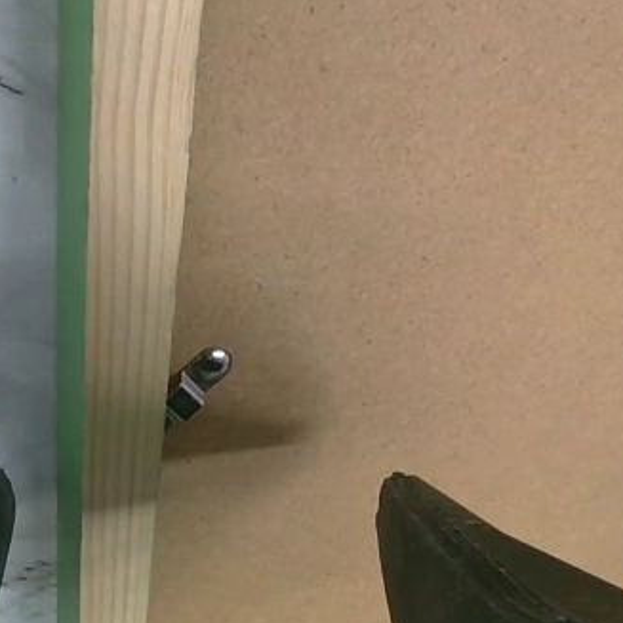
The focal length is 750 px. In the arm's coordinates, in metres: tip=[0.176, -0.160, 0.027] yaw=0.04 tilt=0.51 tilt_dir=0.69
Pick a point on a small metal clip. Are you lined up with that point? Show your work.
Small metal clip: at (189, 385)
Spot straight below the gripper: (182, 468)
Gap right in the image ≈ 0.002 m
Gap up in the image ≈ 0.022 m
Image right, in the arm's axes = (cos(yaw), sin(yaw)) = (cos(0.04), sin(0.04)) = (0.999, 0.040)
Image up, in the arm's axes = (-sin(yaw), cos(yaw)) = (-0.040, 0.999)
Move = gap right × image right + gap up × image up = 0.002 × (0.999, 0.040) + 0.022 × (-0.040, 0.999) = (0.001, 0.022) m
Goal = tip + move = (0.176, -0.160) + (0.001, 0.022) = (0.177, -0.138) m
Distance to move = √(0.001² + 0.022²) = 0.022 m
Lined up (within 0.02 m)? 0.022 ≥ 0.02, so no
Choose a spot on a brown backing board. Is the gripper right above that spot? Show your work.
Brown backing board: at (511, 233)
Spot straight below the gripper: (182, 468)
Gap right in the image ≈ 0.076 m
Gap up in the image ≈ 0.040 m
Image right, in the arm's axes = (cos(yaw), sin(yaw)) = (cos(0.04), sin(0.04)) = (0.999, 0.040)
Image up, in the arm's axes = (-sin(yaw), cos(yaw)) = (-0.040, 0.999)
Move = gap right × image right + gap up × image up = 0.076 × (0.999, 0.040) + 0.040 × (-0.040, 0.999) = (0.074, 0.043) m
Goal = tip + move = (0.176, -0.160) + (0.074, 0.043) = (0.250, -0.117) m
Distance to move = √(0.074² + 0.043²) = 0.086 m
Lined up (within 0.02 m)? 0.086 ≥ 0.02, so no
